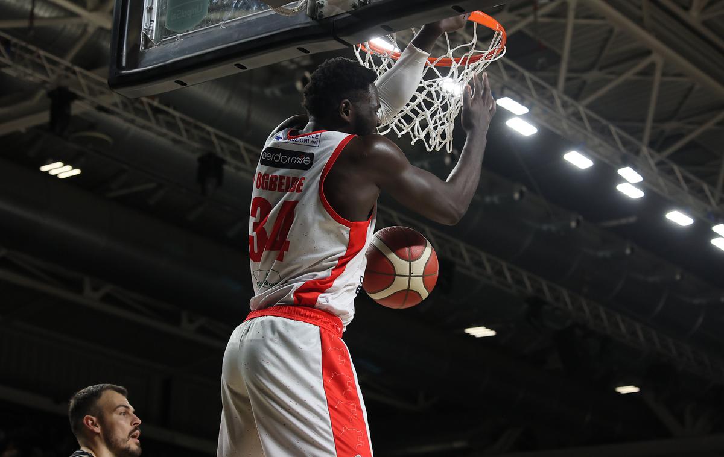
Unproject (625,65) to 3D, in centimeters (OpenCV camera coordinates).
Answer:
(379, -235, 1288)

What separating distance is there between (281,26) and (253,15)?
0.19 metres

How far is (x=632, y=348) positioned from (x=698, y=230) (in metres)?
4.24

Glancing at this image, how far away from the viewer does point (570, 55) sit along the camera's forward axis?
13.1 metres

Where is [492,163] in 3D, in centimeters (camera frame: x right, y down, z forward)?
(193, -97, 1333)

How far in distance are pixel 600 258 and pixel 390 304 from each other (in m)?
11.8

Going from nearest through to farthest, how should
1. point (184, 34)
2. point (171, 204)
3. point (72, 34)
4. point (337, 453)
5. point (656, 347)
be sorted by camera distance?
point (337, 453) → point (184, 34) → point (72, 34) → point (171, 204) → point (656, 347)

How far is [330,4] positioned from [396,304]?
1416 mm

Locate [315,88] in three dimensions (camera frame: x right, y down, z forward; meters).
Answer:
(-0.18, -0.53, 3.38)

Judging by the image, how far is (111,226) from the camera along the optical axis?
11391 mm

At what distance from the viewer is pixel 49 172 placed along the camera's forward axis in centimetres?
1213

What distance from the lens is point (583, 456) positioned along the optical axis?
65.3 feet

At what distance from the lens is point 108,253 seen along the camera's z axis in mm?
11258

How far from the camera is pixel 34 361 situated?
17328 millimetres

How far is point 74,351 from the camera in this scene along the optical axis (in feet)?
58.7

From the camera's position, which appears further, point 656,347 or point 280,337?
point 656,347

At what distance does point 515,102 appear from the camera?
34.2 feet

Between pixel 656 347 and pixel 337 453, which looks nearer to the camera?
pixel 337 453

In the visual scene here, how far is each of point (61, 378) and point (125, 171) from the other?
620 cm

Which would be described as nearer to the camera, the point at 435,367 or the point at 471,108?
the point at 471,108

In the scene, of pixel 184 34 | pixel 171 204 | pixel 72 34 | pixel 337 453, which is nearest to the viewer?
pixel 337 453

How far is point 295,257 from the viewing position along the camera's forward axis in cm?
312

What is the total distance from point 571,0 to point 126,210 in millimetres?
6219
